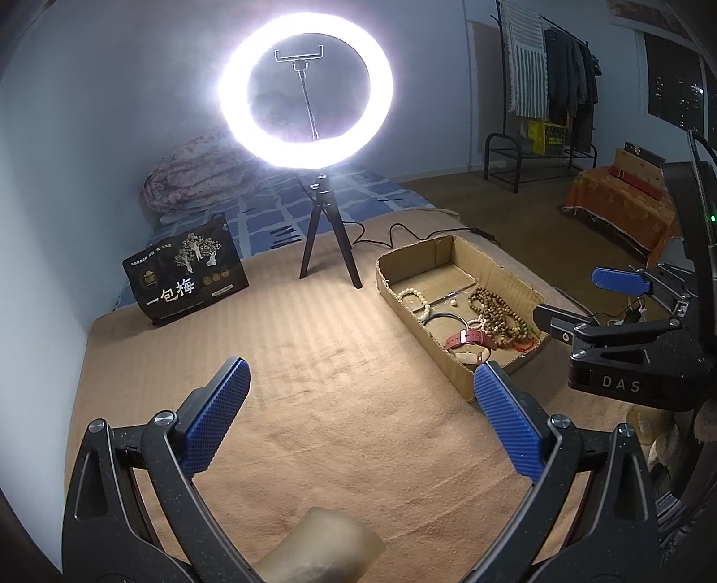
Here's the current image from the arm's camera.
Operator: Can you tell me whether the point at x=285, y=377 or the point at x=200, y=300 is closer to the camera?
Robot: point at x=285, y=377
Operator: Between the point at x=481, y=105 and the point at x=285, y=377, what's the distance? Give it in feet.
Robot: 7.5
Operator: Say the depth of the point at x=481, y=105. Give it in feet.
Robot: 5.6
